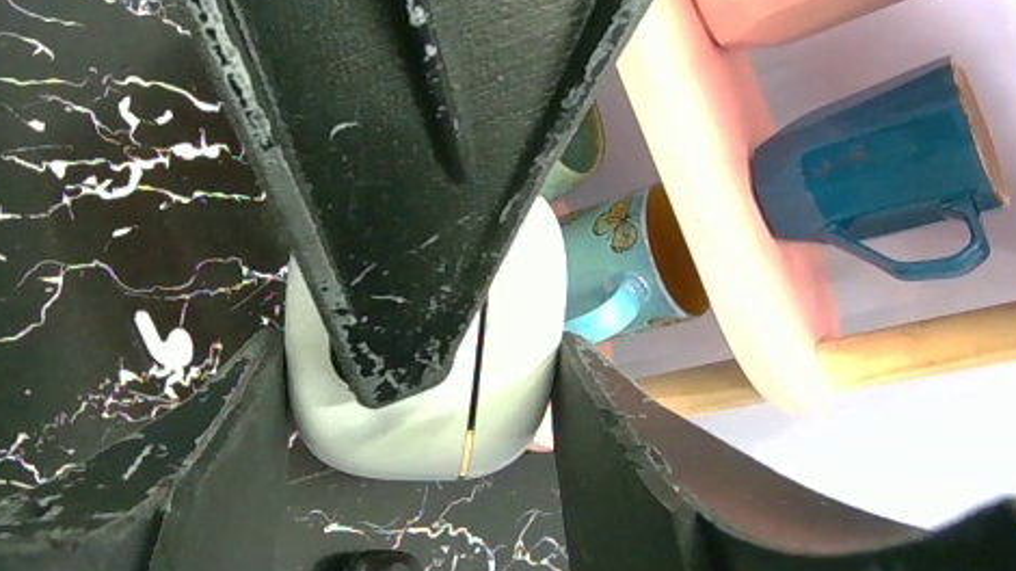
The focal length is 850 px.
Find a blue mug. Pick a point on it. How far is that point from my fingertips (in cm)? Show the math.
Where the fingertips would meet: pixel (422, 348), depth: about 14.9 cm
Blue mug: pixel (891, 158), depth: about 42.3 cm
Forward = object depth - fingertip depth = 42.3 - 14.9 = 27.4 cm
Right of the fingertips: about 23.3 cm
Down from the fingertips: about -5.9 cm
Distance = sqrt(forward^2 + right^2 + down^2) = sqrt(27.4^2 + 23.3^2 + (-5.9)^2) = 36.4 cm
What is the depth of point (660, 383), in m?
0.54
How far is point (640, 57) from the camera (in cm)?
41.4
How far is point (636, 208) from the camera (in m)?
0.49
